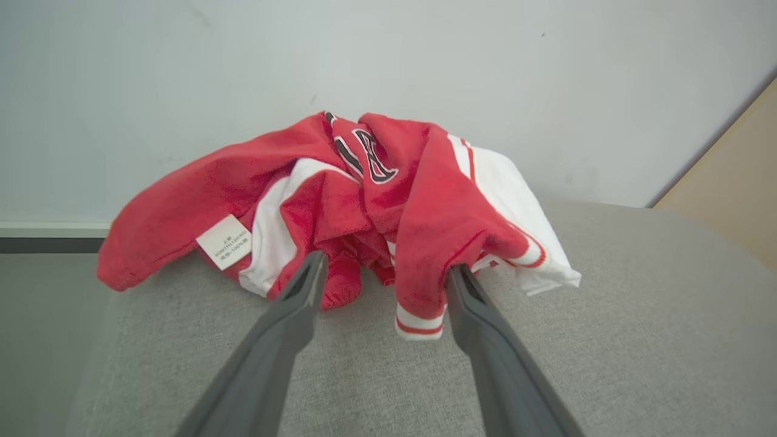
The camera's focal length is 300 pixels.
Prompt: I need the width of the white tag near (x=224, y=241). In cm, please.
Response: Probably around 2.6 centimetres.

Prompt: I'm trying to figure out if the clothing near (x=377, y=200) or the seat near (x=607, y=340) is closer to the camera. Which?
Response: the clothing

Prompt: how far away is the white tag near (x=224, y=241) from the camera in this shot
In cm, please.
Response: Estimated at 17.4 centimetres.

